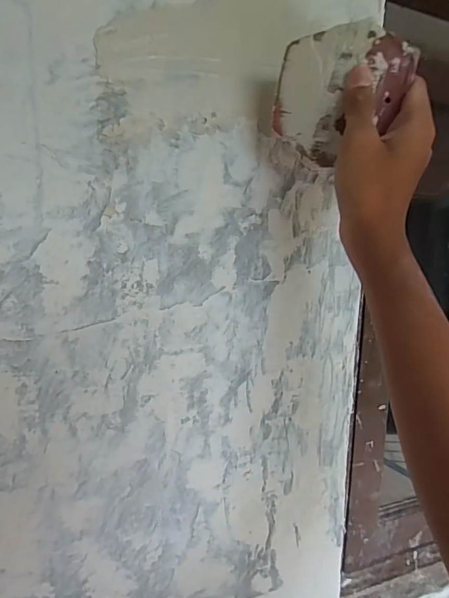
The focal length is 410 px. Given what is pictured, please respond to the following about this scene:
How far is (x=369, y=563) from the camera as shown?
54.3 centimetres

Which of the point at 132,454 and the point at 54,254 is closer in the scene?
the point at 54,254

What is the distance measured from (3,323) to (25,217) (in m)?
0.082

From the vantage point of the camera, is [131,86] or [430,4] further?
[430,4]

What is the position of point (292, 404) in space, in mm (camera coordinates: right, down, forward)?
(71, 109, 424)

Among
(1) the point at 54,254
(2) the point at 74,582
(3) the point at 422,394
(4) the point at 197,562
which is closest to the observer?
(3) the point at 422,394

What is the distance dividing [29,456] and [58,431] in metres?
0.028

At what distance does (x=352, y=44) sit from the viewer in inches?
11.76

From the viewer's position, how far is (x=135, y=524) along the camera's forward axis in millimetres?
372

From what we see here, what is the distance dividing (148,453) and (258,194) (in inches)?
10.10

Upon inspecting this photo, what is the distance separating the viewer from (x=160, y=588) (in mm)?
391

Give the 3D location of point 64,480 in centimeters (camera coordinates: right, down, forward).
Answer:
(-13.4, 15.2, 34.1)

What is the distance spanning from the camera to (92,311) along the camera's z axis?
0.330m

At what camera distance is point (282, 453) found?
427mm

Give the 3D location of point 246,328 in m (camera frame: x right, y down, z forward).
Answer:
(0.021, 0.028, 0.389)

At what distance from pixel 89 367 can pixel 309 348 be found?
0.713 ft

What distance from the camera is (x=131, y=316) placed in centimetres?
34.4

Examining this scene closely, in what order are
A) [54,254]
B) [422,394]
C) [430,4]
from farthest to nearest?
[430,4]
[54,254]
[422,394]

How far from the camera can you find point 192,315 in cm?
36.5

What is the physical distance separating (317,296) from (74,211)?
0.799ft

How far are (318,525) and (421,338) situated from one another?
29.8 cm

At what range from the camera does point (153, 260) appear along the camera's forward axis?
344 mm
